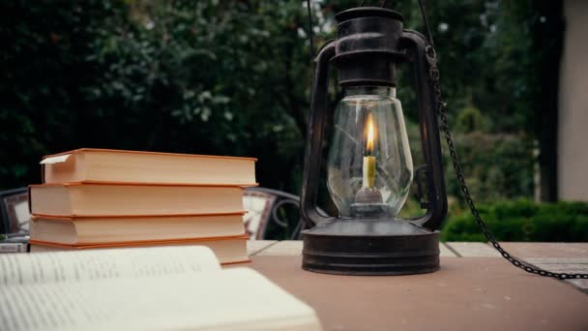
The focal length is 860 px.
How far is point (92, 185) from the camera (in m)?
0.73
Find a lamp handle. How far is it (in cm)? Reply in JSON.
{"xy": [427, 131], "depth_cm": 80.7}
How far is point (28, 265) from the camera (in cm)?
55.9
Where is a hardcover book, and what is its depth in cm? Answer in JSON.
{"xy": [217, 245], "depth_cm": 79.8}
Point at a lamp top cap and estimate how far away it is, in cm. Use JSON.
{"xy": [367, 14], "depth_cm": 80.4}
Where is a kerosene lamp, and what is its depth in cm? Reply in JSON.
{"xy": [372, 154], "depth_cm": 85.0}
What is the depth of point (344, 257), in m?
0.77
